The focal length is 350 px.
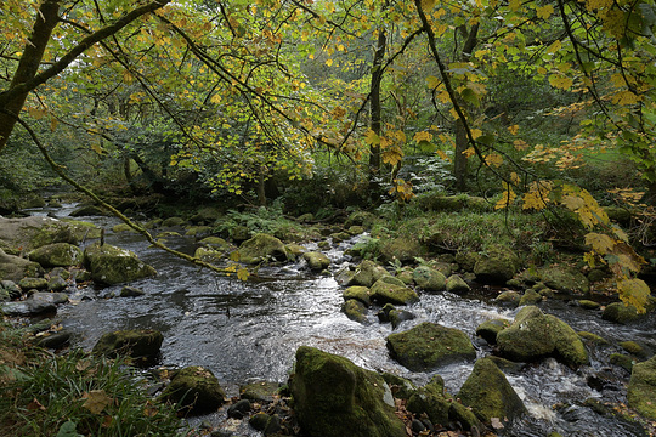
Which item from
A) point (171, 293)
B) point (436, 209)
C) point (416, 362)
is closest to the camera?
point (416, 362)

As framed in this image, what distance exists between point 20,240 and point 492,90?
15980mm

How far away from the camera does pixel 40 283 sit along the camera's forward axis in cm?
723

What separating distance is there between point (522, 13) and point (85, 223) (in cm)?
1380

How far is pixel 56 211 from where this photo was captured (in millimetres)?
16867

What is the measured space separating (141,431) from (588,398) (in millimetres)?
5101

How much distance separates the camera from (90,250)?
28.9 feet

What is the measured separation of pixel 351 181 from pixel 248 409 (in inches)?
464

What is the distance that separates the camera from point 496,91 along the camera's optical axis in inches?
526

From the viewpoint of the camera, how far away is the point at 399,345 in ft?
18.0

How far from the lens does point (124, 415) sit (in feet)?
9.59

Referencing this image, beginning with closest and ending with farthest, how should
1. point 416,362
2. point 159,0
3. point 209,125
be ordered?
1. point 159,0
2. point 209,125
3. point 416,362

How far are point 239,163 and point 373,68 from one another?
5.67ft

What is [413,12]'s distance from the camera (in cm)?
339

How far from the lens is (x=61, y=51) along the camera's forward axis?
166 inches

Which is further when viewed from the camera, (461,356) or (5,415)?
(461,356)

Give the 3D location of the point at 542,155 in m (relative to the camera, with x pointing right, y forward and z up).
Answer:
(5.96, 9.83, 1.76)

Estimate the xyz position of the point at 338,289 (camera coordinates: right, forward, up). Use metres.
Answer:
(0.23, 8.30, -1.68)

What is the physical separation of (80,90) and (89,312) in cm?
475

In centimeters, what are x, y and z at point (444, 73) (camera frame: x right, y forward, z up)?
(44, 130, 55)

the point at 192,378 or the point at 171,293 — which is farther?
the point at 171,293

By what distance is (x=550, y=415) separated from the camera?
4273mm

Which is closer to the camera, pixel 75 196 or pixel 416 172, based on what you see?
pixel 416 172
